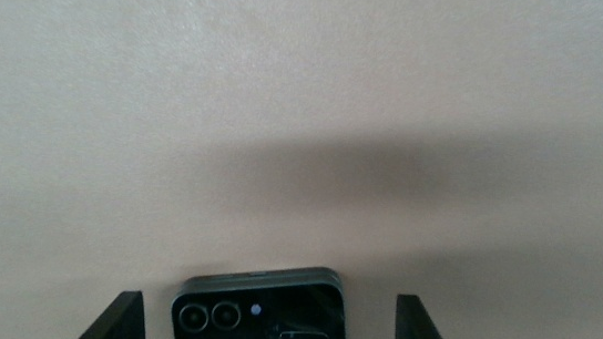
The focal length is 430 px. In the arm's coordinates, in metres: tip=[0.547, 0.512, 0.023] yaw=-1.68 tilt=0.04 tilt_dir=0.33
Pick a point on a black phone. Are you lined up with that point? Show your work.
Black phone: at (261, 336)
Spot straight below the gripper: (275, 293)
Gap right in the picture ≈ -0.007 m
Gap up in the picture ≈ -0.018 m
Picture right, in the arm's axes = (cos(yaw), sin(yaw)) = (cos(-1.68), sin(-1.68)) = (-0.109, -0.994)
Picture up, in the arm's axes = (-sin(yaw), cos(yaw)) = (0.994, -0.109)
Move = gap right × picture right + gap up × picture up = -0.007 × (-0.109, -0.994) + (-0.018) × (0.994, -0.109) = (-0.017, 0.009) m
Target = tip + move = (0.547, 0.512) + (-0.017, 0.009) = (0.530, 0.521) m
Length of the move = √((-0.017)² + 0.009²) = 0.019 m
Lined up (within 0.02 m)? 0.019 < 0.02, so yes
